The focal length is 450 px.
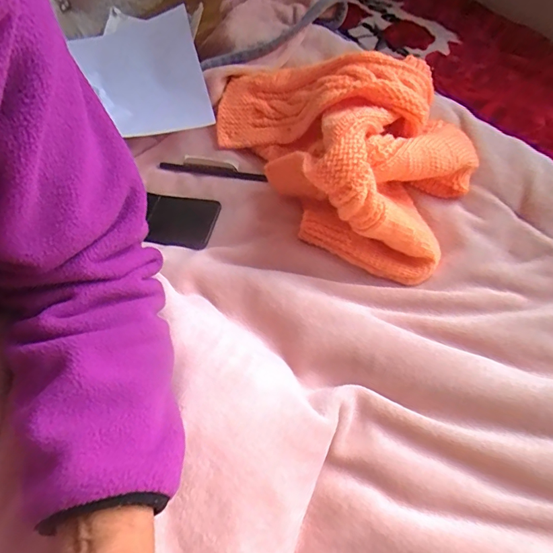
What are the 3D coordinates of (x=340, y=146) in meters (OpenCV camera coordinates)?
(0.056, -0.114, 0.389)

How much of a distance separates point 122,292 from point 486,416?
0.324 meters

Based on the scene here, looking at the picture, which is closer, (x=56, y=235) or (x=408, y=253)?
(x=56, y=235)

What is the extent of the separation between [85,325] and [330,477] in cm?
23.0

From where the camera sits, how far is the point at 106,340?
287mm

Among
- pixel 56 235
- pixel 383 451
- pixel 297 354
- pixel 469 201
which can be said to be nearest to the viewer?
pixel 56 235

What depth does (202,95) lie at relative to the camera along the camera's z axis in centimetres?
55.7

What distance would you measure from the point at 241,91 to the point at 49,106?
0.381 meters

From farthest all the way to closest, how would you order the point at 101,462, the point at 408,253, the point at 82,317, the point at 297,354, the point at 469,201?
the point at 469,201 > the point at 408,253 > the point at 297,354 > the point at 82,317 > the point at 101,462

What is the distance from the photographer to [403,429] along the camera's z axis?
1.243ft

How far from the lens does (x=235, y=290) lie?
433 mm

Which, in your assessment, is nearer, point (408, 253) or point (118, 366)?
point (118, 366)

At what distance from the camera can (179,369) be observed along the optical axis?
0.337 metres

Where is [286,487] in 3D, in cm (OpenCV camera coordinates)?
(0.7, 15.2, 32.0)

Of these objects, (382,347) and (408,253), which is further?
(408,253)

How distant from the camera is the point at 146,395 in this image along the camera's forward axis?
0.906 feet

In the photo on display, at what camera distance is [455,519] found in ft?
1.169

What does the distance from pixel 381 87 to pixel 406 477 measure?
0.361 meters

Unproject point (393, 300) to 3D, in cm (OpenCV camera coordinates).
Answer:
(12.3, 2.5, 46.8)

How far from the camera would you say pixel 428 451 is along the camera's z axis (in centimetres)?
37.5

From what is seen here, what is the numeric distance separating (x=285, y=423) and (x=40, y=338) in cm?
18.1

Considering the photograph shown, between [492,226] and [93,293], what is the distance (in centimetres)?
42.5

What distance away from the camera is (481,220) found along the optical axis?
506mm
